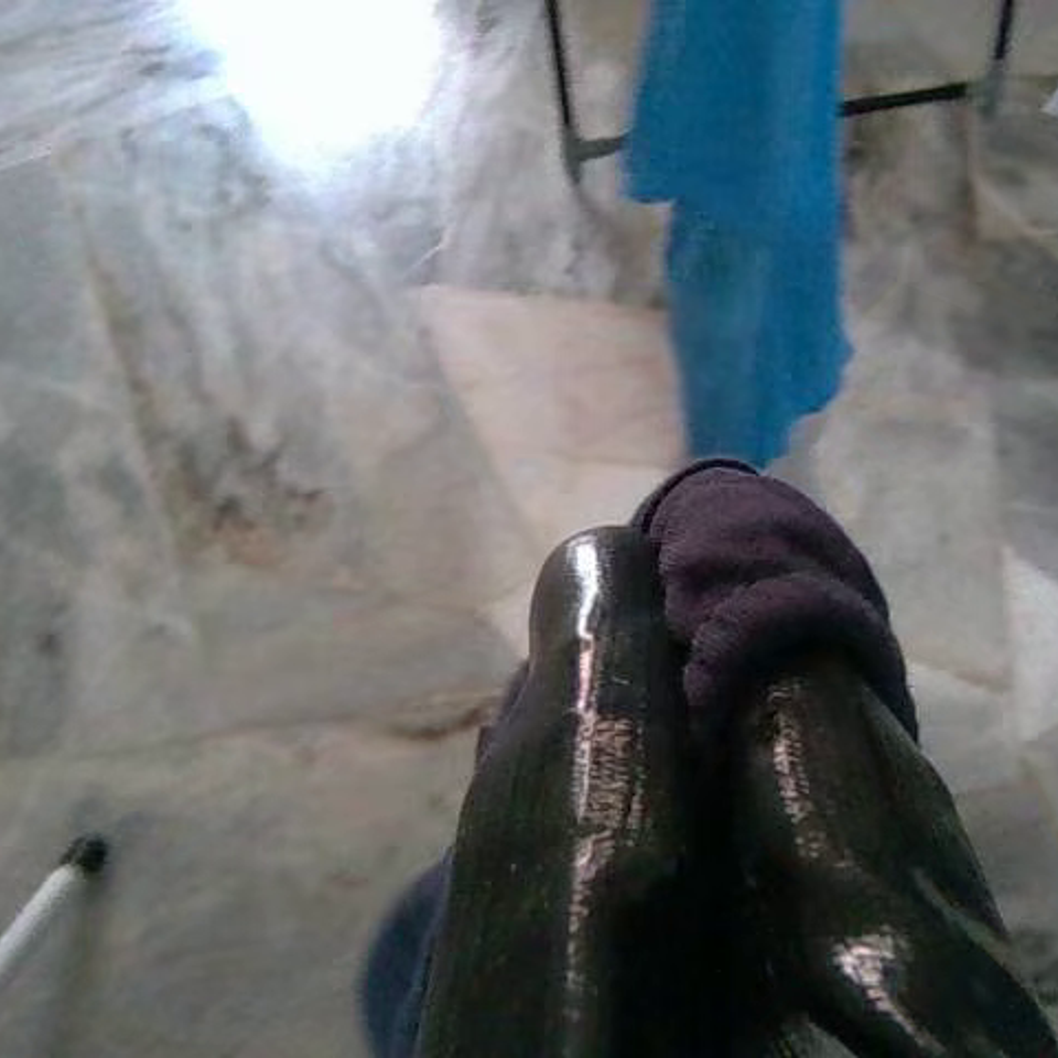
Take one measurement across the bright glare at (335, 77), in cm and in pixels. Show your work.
Physical span ≈ 27.4 cm
Opposite edges: (225, 77), (433, 77)
Apparent span = 433 − 225 = 208 px
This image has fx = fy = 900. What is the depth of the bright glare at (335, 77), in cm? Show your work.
Depth = focal length × physical span ÷ apparent span = 900 × 27.4 ÷ 208 = 118.6 cm
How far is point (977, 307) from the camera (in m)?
0.968
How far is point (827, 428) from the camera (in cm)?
88.9
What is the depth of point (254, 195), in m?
1.058
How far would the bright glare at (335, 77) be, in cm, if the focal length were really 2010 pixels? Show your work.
Depth = focal length × physical span ÷ apparent span = 2010 × 27.4 ÷ 208 = 264.8 cm
